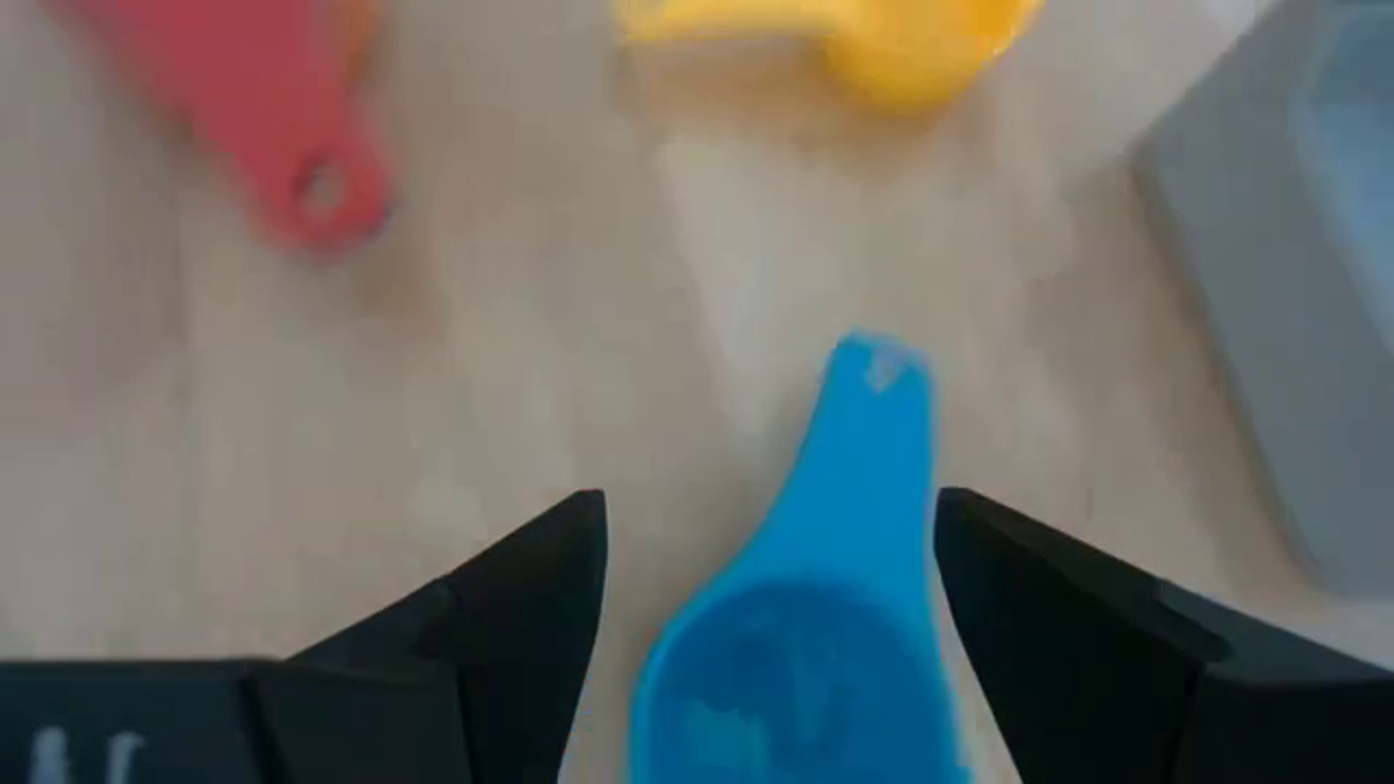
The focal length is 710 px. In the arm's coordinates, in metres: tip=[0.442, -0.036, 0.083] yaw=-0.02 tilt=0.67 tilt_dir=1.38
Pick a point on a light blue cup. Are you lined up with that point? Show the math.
Light blue cup: pixel (806, 656)
Spot straight below the gripper: (696, 557)
Offset right in the image ≈ 0.023 m
Offset up in the image ≈ -0.024 m
Image right, in the arm's axes = (cos(yaw), sin(yaw)) = (cos(-0.02), sin(-0.02)) = (1.000, -0.020)
Image up, in the arm's axes = (-sin(yaw), cos(yaw)) = (0.020, 1.000)
Move = offset right × image right + offset up × image up = 0.023 × (1.000, -0.020) + (-0.024) × (0.020, 1.000) = (0.023, -0.024) m
Goal = tip + move = (0.442, -0.036) + (0.023, -0.024) = (0.465, -0.060) m
Length of the move = √(0.023² + (-0.024)²) = 0.033 m
Lined up (within 0.02 m)? 0.033 ≥ 0.02, so no
